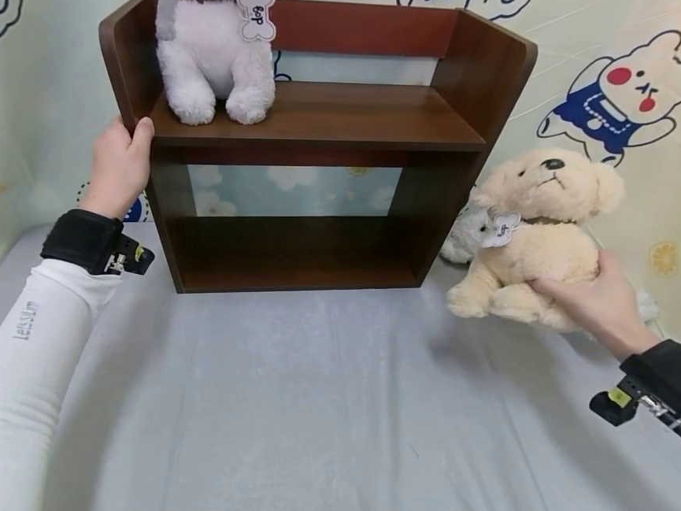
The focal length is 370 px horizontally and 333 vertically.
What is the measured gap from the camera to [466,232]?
68.6 cm

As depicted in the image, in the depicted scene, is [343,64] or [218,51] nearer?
[218,51]

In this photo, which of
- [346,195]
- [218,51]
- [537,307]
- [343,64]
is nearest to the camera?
[218,51]

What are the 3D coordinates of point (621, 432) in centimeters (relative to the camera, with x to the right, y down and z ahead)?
(35.7, 25.2, 51.7)

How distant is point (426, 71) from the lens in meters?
0.56

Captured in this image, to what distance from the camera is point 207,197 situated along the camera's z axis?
0.68 metres

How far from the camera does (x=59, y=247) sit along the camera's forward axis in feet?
0.92

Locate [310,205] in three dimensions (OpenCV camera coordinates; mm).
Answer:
(-61, -110, 731)

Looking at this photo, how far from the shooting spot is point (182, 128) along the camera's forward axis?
1.282 feet

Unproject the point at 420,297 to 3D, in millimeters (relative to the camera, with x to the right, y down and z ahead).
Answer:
(129, 76, 622)

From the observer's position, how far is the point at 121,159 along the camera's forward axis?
328 mm

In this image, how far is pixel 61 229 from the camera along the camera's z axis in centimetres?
28.6

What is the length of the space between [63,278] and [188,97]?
0.23 metres

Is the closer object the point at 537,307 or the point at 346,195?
the point at 537,307

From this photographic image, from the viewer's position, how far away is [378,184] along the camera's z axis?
71.7 centimetres

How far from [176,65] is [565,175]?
411 mm

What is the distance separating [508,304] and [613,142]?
0.44 metres

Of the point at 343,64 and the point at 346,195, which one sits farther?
the point at 346,195

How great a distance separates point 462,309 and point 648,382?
0.17 metres

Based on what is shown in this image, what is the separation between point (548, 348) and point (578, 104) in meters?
0.44

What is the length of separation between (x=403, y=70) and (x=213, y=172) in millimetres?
359

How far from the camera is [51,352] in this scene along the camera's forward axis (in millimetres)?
260

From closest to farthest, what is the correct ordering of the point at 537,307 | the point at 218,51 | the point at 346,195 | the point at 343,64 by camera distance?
the point at 218,51 → the point at 537,307 → the point at 343,64 → the point at 346,195
